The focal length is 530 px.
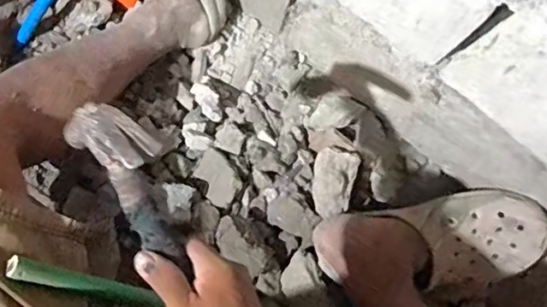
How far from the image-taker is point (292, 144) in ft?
2.692

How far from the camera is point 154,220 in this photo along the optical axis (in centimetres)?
43.0

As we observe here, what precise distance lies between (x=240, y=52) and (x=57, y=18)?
0.986 ft

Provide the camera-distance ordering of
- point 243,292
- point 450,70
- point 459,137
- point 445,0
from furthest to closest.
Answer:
point 459,137, point 450,70, point 445,0, point 243,292

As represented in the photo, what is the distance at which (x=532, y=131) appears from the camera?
656 mm

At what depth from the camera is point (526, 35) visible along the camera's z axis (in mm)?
554

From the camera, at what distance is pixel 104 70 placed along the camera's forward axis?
2.117ft

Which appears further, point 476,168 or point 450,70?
point 476,168

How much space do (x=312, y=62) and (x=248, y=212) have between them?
25.1 centimetres

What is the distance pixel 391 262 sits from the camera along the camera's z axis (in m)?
0.740

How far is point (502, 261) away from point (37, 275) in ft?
1.892

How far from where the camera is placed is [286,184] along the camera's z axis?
2.620ft

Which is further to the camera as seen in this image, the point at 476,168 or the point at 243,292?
the point at 476,168

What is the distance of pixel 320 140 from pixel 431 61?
0.658ft

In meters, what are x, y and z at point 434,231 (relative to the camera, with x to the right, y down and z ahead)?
(0.188, 0.094, 0.723)

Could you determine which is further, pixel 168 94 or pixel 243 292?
pixel 168 94

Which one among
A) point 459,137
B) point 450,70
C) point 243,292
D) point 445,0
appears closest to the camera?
point 243,292

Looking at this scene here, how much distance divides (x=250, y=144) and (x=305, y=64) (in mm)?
156

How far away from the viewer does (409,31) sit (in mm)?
656

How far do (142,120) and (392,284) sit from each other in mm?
404

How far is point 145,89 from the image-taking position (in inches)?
31.21

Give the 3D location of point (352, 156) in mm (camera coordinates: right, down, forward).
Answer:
(103, 3, 794)

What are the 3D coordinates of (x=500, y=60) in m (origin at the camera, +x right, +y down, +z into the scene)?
(0.221, -0.097, 0.596)
